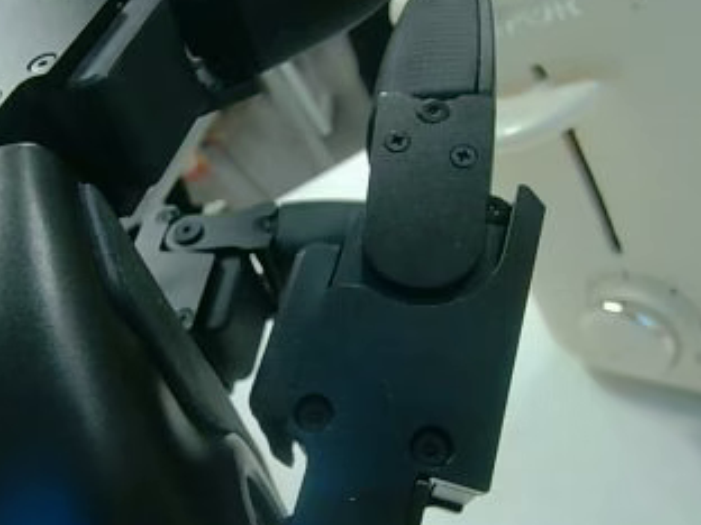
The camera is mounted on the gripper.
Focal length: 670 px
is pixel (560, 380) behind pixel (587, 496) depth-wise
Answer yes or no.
yes
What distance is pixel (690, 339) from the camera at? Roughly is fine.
around 20cm
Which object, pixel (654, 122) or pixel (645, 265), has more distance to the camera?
pixel (645, 265)
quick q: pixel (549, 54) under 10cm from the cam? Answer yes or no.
no
